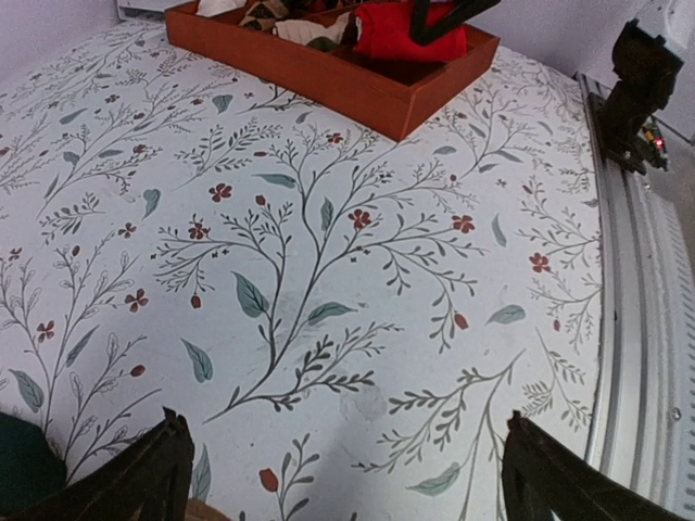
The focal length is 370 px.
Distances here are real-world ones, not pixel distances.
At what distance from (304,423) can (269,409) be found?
0.018 m

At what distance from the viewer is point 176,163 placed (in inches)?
9.91

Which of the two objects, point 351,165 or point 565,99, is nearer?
point 351,165

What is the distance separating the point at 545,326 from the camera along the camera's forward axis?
0.207 meters

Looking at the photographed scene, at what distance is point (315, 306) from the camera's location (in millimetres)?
198

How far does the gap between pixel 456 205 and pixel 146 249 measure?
0.696ft

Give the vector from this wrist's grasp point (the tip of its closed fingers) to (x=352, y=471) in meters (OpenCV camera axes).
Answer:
(0.003, 0.046, 0.055)

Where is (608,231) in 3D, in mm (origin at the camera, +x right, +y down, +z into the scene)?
(234, -21, 271)

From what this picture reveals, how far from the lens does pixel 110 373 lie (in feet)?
0.517

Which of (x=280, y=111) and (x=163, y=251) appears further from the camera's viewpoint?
(x=280, y=111)

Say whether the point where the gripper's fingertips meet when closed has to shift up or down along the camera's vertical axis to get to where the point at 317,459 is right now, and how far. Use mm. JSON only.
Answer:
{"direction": "down", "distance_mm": 41}

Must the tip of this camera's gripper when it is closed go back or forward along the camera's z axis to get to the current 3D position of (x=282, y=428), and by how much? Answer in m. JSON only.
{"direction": "forward", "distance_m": 0.064}

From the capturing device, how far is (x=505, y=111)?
0.367 m

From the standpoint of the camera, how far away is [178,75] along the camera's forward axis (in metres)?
0.334

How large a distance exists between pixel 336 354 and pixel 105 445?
12.6 centimetres

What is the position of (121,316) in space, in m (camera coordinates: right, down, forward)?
(-0.123, 0.034, 0.177)

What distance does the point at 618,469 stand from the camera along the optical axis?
151mm

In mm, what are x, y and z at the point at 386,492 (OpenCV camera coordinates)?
(19, 107, 144)

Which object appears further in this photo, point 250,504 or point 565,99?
point 565,99

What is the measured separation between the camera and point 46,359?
0.153 metres

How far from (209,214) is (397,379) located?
0.500ft

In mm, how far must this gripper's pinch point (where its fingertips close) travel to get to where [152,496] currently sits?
56

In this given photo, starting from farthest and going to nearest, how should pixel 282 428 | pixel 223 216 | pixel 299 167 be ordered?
pixel 299 167
pixel 223 216
pixel 282 428

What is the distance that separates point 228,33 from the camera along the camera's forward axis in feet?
1.053

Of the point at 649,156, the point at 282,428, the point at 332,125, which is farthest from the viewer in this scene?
the point at 649,156

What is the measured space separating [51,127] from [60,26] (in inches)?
10.99

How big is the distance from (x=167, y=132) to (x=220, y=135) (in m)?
0.048
